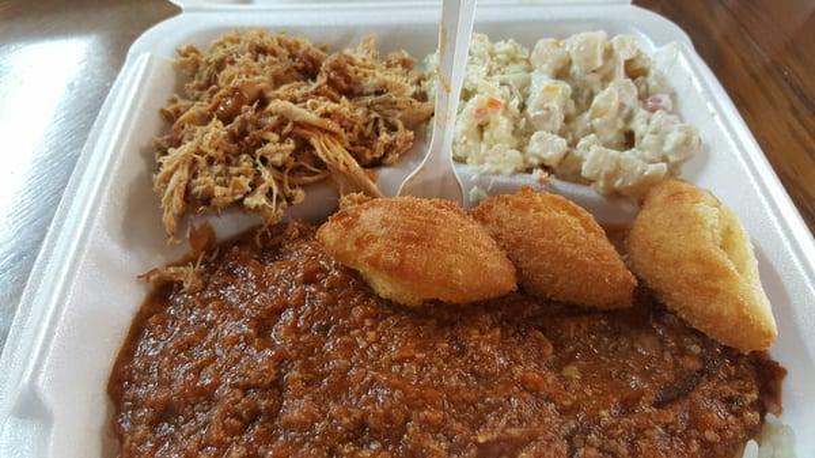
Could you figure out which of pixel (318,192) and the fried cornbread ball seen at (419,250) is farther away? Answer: pixel (318,192)
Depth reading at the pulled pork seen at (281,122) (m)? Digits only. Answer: 0.322
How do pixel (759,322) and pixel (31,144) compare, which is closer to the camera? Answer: pixel (759,322)
